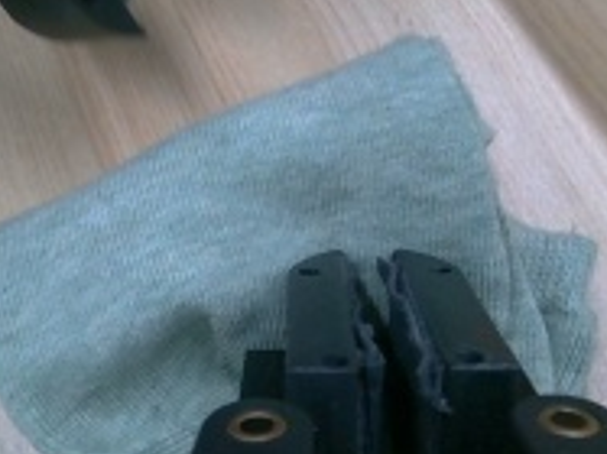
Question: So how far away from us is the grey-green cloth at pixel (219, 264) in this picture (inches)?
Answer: 3.4 in

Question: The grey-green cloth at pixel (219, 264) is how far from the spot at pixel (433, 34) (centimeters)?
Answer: 8.6 cm

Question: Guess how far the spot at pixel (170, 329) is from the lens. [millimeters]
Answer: 86 mm

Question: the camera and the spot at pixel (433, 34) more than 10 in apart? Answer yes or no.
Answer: no

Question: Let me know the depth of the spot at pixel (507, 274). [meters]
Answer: 0.094 m

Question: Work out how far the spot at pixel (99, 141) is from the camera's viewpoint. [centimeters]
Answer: 14.3 cm

